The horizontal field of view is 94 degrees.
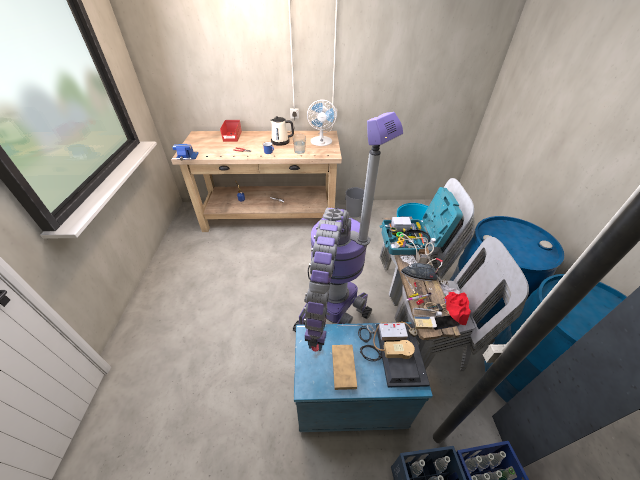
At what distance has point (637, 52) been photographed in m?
1.627

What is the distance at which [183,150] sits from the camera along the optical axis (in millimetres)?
2537

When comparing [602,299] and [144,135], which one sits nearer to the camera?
[602,299]

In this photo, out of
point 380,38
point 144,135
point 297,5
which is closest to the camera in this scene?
point 297,5

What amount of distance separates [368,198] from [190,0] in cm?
229.2

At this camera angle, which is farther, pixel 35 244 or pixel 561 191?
pixel 561 191

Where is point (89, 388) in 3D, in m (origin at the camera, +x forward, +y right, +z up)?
(1.966, -1.508, -0.972)

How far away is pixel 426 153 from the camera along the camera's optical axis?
3.336 meters

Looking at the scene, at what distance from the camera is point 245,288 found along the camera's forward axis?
8.835 feet

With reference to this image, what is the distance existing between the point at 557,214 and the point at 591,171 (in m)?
0.366

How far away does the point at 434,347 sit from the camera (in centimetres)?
175.8

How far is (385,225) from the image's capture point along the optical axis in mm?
2342

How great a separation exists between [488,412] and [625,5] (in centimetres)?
253.0

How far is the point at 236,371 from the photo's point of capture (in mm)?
2141

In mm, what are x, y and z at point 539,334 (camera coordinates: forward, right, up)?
(989, 723, -311)

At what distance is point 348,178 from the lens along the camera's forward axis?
11.549ft

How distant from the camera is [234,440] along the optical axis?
6.001 ft

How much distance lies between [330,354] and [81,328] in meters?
1.722

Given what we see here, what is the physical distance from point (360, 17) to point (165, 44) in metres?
1.675

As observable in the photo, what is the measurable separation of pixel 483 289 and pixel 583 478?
0.878 metres

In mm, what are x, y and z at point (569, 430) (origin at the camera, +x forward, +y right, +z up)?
(1352, 1122, -857)

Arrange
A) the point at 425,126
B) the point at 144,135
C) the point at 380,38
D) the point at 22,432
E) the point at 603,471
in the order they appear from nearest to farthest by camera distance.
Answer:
the point at 603,471 → the point at 22,432 → the point at 380,38 → the point at 144,135 → the point at 425,126

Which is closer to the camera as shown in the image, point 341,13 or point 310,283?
point 310,283
